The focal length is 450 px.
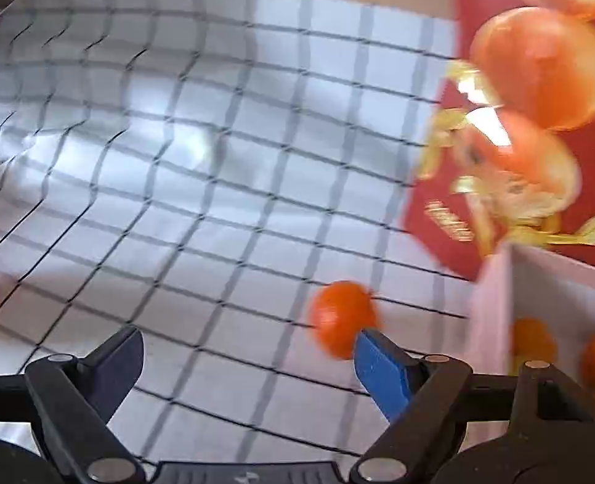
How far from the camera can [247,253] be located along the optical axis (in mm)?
336

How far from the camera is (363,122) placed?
14.74 inches

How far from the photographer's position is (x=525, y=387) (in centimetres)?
7.9

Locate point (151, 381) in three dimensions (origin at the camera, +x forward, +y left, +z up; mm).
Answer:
(248, 83, -82)

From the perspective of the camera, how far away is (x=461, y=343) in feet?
0.957

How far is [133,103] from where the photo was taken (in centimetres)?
35.1

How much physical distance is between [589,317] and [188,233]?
0.990 ft

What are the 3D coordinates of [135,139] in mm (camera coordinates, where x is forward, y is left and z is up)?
(353, 132, 84)

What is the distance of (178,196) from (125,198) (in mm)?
46

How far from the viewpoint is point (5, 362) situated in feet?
0.779

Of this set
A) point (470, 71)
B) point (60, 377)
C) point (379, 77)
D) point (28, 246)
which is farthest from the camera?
point (379, 77)

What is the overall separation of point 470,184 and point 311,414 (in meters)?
0.183

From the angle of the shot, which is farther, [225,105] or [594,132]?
[225,105]

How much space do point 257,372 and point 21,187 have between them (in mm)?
270

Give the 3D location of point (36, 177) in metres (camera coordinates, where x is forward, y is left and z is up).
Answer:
(0.355, 0.228, 0.056)

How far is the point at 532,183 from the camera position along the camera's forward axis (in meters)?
0.262

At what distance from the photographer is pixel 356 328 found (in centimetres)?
25.1

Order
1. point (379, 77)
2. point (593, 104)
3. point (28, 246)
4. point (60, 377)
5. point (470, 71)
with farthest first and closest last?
point (379, 77) > point (28, 246) > point (470, 71) > point (593, 104) > point (60, 377)

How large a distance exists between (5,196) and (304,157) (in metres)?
0.267

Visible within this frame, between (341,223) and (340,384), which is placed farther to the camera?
(341,223)

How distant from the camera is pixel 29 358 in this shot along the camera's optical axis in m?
0.243

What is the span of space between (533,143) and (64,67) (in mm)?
385
